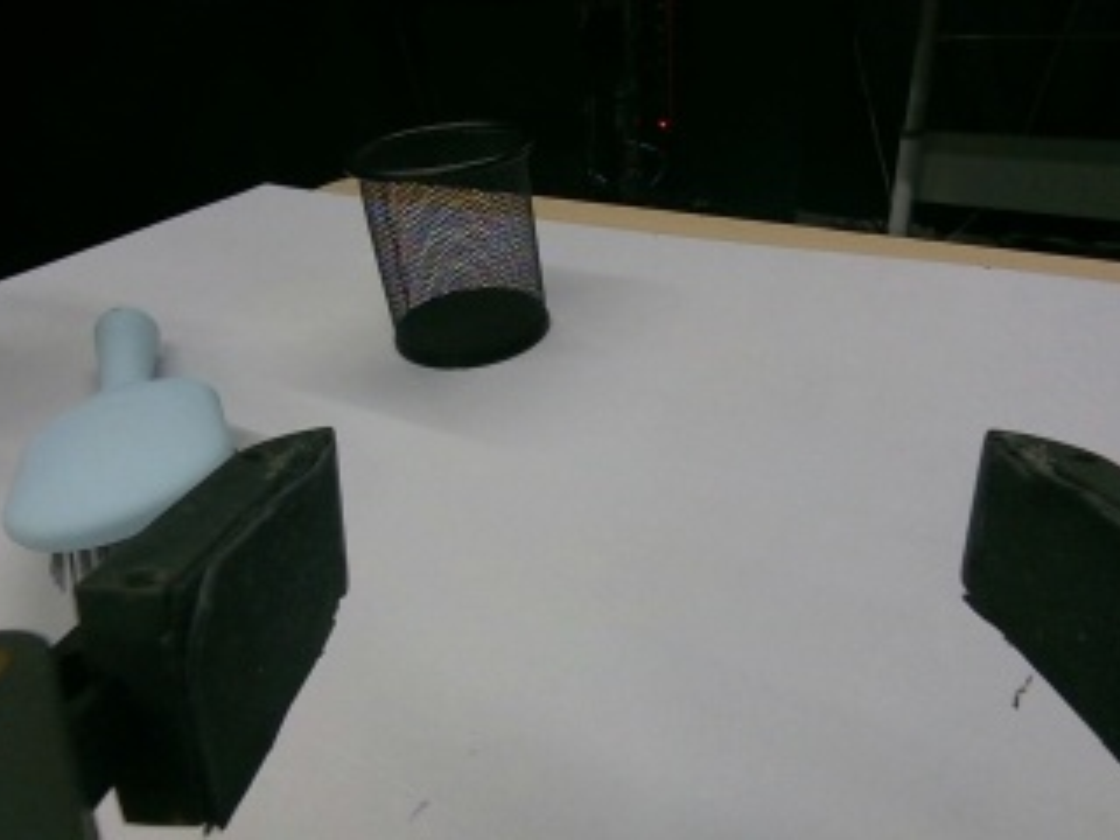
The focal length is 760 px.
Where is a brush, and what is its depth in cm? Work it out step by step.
Location: (117, 460)
Edge pixels: (5, 524), (178, 376)
Size in pixels = √((178 - 5)² + (524 - 376)²) = 228 px
True size ≈ 8.5 cm
Depth = focal length · true size / size in pixels = 760 · 8.5 / 228 = 28.3 cm
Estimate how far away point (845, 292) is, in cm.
40.9
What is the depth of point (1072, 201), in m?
1.467
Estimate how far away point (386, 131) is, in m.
1.544
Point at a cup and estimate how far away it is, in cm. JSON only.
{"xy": [449, 236], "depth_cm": 34.0}
